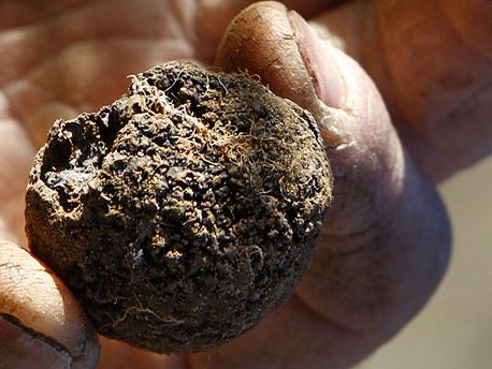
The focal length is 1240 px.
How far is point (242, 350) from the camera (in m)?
0.185
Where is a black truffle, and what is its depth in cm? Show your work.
Position in the image: (181, 207)
Edge pixels: (45, 261), (322, 147)
Size in the image = sqrt((322 - 45)^2 + (261 - 147)^2) = 300 px
True size ≈ 3.3 cm
Distance = focal length * true size / size in the image = 1240 * 3.3 / 300 = 13.6 cm
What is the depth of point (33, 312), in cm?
13.3
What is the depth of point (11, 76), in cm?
19.6
